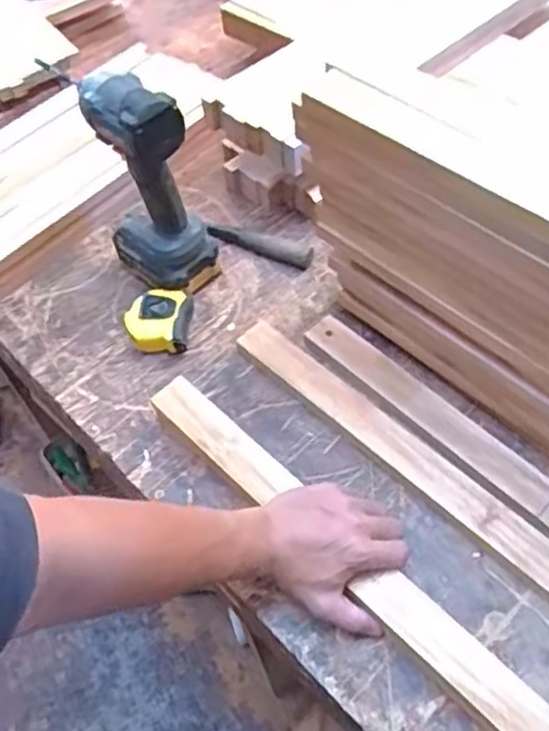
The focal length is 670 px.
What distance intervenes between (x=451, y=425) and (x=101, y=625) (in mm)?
1060

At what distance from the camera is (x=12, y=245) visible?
808 mm

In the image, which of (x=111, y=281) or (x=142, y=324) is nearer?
(x=142, y=324)

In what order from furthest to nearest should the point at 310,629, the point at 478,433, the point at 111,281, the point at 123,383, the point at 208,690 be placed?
the point at 208,690
the point at 111,281
the point at 123,383
the point at 478,433
the point at 310,629

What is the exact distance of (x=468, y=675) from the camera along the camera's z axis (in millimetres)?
510

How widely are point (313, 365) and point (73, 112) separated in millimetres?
512

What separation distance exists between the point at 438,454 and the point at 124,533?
361mm

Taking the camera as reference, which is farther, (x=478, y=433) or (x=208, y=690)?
(x=208, y=690)

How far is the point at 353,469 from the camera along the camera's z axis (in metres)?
0.662

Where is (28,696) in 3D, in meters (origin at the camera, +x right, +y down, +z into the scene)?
(-0.499, 0.674, 1.369)

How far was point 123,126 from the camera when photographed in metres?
0.627

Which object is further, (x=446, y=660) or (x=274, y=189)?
(x=274, y=189)

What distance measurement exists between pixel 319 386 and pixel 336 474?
0.089 m

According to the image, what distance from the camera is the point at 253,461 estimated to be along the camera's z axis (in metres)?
0.637

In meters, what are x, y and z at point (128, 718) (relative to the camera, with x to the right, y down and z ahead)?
(-0.294, 0.713, 1.350)

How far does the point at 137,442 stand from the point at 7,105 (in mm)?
562

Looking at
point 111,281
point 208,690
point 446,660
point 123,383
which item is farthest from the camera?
point 208,690

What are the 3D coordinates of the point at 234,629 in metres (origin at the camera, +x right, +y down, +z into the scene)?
(-0.070, 0.463, 1.167)

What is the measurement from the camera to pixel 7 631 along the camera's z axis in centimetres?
31.0

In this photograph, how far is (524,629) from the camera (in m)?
0.563

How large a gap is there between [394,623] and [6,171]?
70.9 centimetres

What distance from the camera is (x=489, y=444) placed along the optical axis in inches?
26.08

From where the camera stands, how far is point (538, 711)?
1.641 ft
